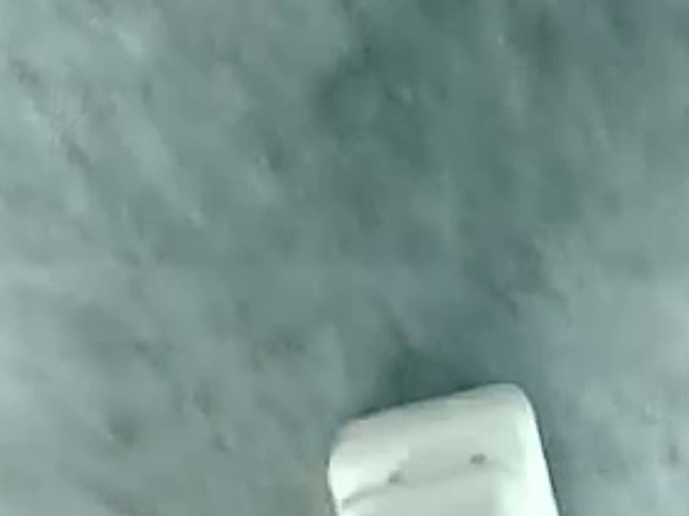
Report the depth value at the point at [175, 116]. Report lengths in cm.
=> The depth is 14.0cm.
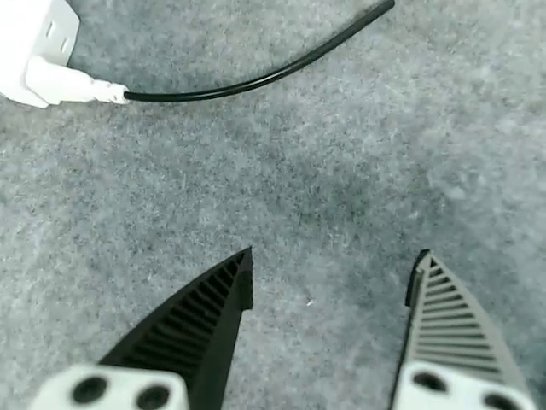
Report the depth value at the white socket block at [30, 43]. Report lengths in cm.
=> The depth is 15.5cm.
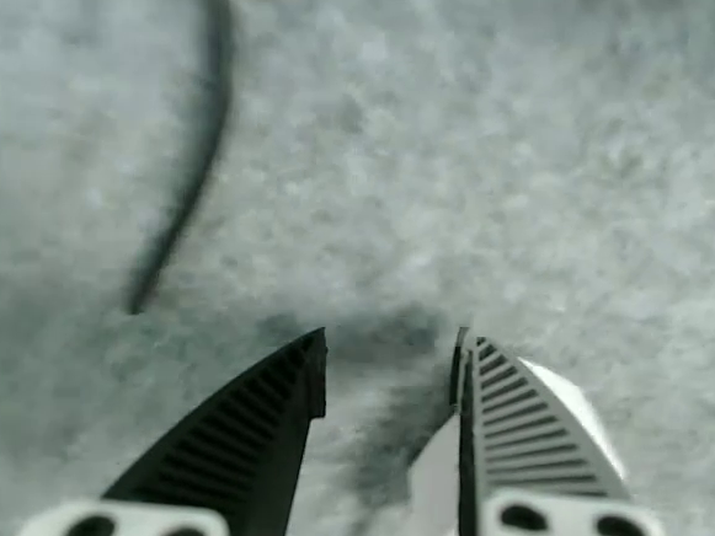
Report the depth value at the point at [105, 157]. Report lengths in cm.
=> The depth is 10.6cm.
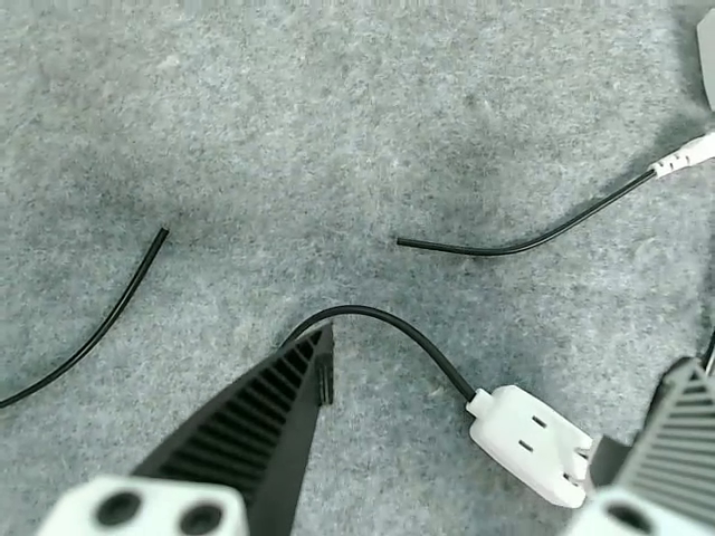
Report the depth value at the grey cloth at [335, 111]. Report lengths in cm.
=> The depth is 25.4cm.
